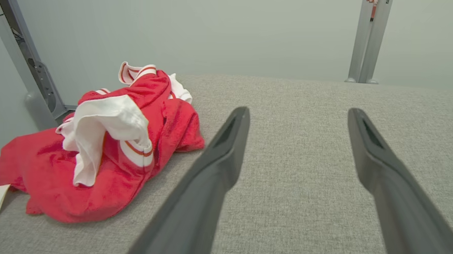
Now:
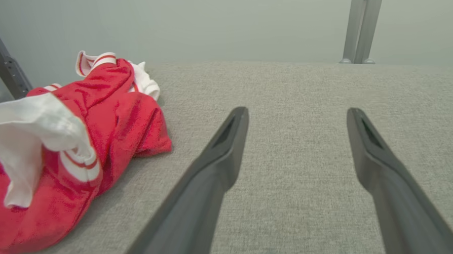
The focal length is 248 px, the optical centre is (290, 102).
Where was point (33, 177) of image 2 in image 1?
[98, 162]
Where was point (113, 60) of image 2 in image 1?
[154, 71]
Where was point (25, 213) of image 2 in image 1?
[91, 190]
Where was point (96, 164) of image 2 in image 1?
[151, 153]
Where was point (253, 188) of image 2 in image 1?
[272, 181]
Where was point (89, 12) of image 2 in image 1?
[119, 25]
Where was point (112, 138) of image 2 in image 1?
[161, 134]
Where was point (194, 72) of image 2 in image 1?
[218, 84]
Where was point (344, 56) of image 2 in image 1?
[349, 76]
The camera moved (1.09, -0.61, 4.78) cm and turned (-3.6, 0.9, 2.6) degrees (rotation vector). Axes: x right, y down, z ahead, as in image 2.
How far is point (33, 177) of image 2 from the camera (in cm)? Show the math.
Match in image 1: (98, 162)
Lens distortion: too large to triangulate
Depth ≈ 16.5 cm
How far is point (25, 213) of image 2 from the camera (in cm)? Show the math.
Match in image 1: (91, 190)
Lens distortion: too large to triangulate
Depth ≈ 15.7 cm
